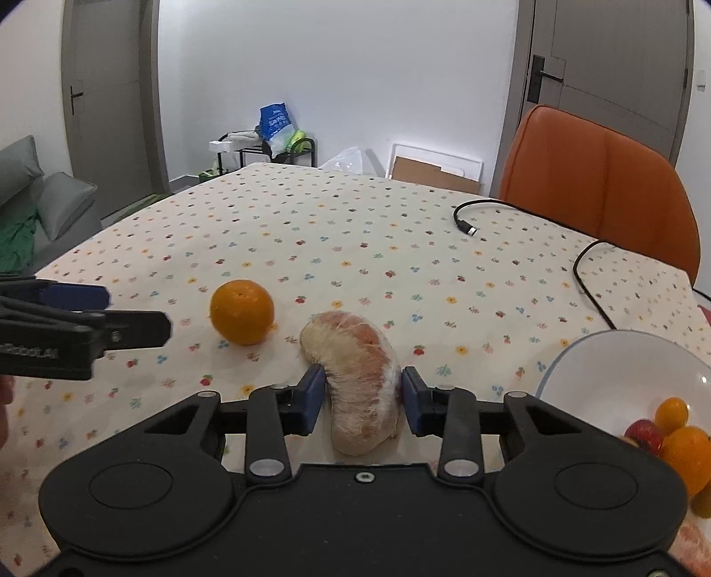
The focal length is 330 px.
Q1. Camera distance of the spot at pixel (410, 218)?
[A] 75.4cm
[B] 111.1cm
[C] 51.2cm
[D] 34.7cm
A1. D

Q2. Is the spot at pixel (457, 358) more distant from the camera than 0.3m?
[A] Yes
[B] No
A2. B

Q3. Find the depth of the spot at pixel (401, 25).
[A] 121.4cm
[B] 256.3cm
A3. A

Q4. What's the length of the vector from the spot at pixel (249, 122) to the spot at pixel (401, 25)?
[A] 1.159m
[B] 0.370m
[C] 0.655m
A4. A

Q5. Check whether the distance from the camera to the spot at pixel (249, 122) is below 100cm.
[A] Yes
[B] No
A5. B

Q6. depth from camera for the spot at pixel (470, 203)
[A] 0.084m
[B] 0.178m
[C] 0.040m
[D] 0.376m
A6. D

